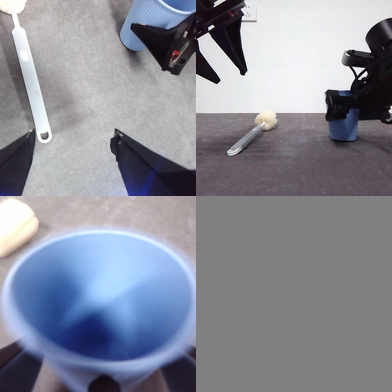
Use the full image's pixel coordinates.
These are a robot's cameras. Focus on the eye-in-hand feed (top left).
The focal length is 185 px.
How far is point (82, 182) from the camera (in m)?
0.255
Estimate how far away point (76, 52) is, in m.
0.309
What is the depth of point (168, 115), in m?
0.325
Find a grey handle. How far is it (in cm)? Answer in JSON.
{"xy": [31, 87], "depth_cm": 25.2}
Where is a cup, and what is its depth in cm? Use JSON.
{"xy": [145, 21], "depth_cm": 26.7}
